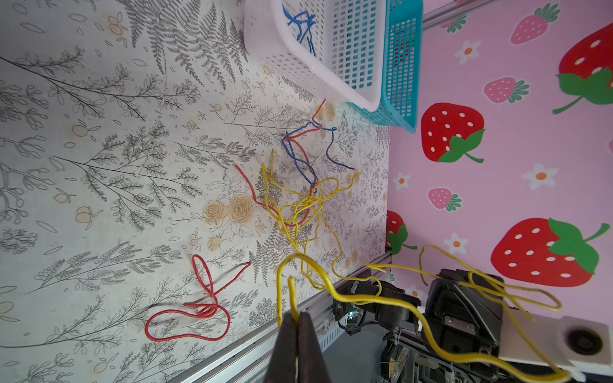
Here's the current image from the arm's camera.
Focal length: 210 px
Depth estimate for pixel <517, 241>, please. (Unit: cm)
Approx. 58.7 cm
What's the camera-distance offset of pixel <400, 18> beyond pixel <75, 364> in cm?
Approx. 42.2 cm
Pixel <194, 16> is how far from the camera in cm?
Approx. 24.6 cm
